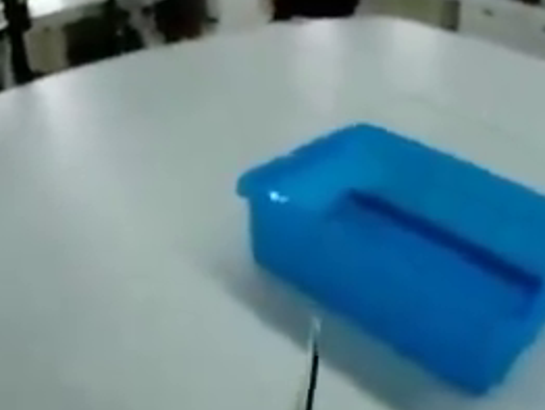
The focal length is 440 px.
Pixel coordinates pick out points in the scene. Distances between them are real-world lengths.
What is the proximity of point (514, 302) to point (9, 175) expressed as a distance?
0.42 metres

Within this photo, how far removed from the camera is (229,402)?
0.18 metres

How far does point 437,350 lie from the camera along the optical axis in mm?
183

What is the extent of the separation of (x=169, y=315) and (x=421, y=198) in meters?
0.18

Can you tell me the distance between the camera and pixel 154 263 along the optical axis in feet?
0.86

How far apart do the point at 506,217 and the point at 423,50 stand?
60.9 cm

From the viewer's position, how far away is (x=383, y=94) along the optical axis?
53.0 centimetres

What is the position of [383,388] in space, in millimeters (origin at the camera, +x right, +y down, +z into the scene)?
(51, 85, 187)

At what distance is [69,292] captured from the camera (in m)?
0.24

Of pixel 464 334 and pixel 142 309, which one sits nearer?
pixel 464 334

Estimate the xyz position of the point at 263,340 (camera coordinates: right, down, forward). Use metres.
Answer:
(-0.005, 0.067, 0.213)

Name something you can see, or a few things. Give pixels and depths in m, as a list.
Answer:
- container (410, 240): 0.275 m

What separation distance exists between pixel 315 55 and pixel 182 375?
0.60 m

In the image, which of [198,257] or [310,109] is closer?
[198,257]

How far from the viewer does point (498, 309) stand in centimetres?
22.3

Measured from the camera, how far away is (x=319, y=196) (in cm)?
29.2

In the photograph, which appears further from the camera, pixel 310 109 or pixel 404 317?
pixel 310 109

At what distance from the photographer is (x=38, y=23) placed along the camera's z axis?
1742 millimetres
